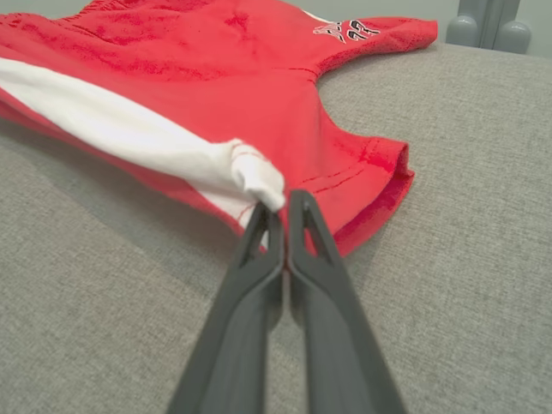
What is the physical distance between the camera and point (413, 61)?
274mm

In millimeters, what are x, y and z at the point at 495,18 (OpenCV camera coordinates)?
(276, -237, 513)

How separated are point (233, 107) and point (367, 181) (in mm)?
86

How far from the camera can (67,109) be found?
0.198 meters

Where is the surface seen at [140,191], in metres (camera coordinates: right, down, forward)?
(-0.071, -0.008, 0.222)

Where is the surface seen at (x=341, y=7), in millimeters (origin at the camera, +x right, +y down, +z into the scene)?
(97, -295, 603)

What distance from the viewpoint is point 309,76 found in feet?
0.829

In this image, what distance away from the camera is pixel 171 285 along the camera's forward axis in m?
0.185

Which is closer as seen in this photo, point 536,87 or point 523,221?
point 523,221

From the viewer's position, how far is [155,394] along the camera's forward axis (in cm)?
16.0

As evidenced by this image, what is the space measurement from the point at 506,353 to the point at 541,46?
1.654 ft

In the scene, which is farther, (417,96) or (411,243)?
(417,96)

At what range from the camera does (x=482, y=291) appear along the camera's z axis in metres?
0.165

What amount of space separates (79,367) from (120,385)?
0.067ft

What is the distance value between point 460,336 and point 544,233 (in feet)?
0.198

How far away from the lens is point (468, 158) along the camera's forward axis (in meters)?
0.207

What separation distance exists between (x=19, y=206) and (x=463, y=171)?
0.232 meters

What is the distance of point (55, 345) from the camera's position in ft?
0.582

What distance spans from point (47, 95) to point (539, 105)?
26.3cm

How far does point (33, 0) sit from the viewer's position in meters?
0.470
